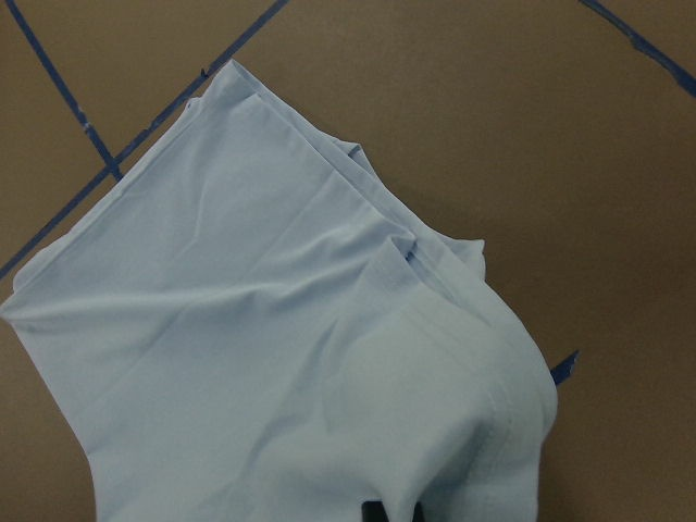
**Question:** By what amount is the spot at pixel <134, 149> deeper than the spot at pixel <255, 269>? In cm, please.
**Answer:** 7.5

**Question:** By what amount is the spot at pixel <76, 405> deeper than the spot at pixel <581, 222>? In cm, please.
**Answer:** 9.8

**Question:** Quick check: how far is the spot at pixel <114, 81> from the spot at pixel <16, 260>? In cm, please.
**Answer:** 20.9

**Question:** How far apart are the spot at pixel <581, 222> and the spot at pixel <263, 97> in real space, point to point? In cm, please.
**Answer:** 28.6

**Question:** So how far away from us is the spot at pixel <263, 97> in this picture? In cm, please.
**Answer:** 45.2

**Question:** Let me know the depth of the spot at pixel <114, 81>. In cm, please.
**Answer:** 51.7

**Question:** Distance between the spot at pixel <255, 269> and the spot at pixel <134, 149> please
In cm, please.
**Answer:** 19.1

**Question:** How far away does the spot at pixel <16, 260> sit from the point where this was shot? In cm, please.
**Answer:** 51.2

